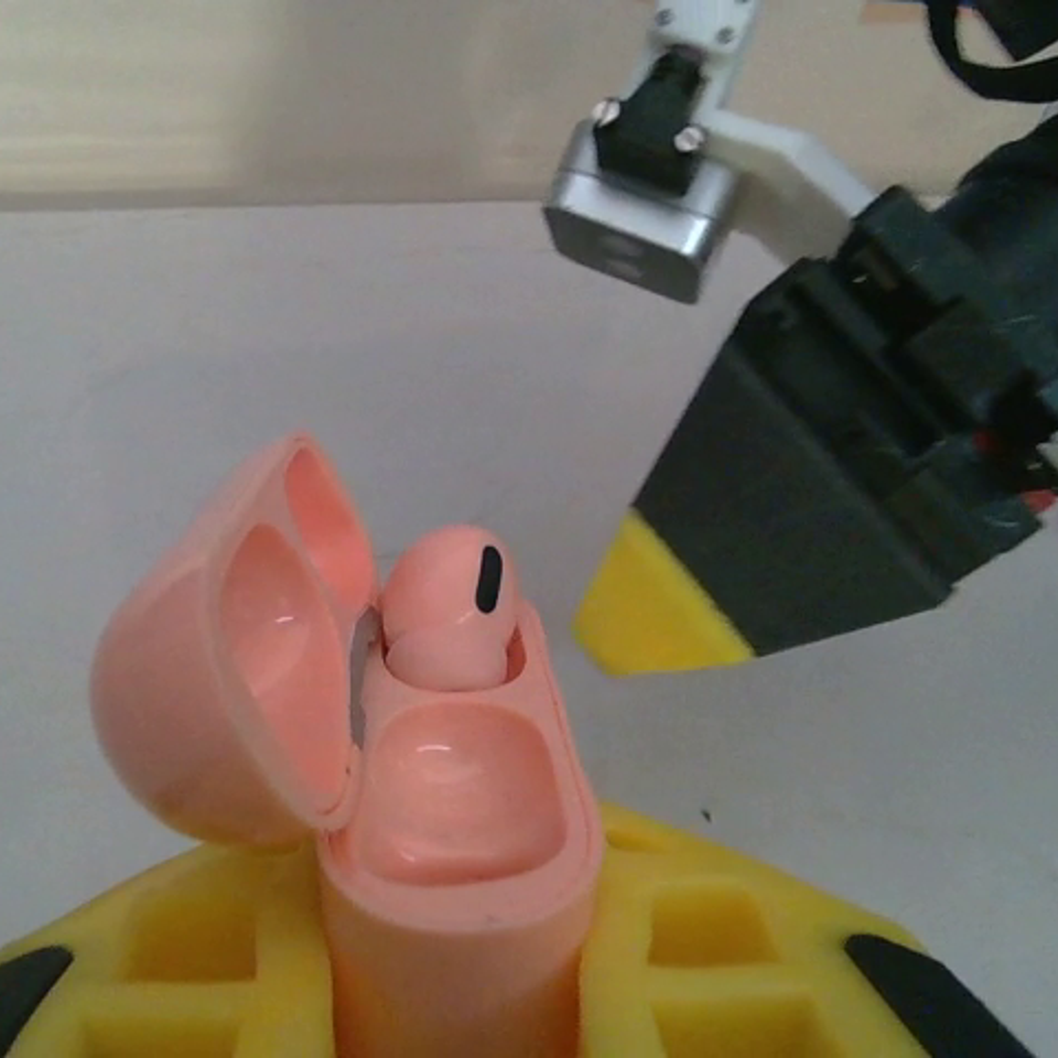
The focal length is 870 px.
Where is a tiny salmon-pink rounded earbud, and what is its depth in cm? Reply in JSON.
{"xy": [450, 589], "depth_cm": 8.6}
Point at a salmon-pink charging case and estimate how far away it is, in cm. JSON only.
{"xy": [455, 825], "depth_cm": 6.8}
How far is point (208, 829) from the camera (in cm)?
6.0
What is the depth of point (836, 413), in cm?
16.1
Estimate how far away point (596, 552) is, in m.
0.341
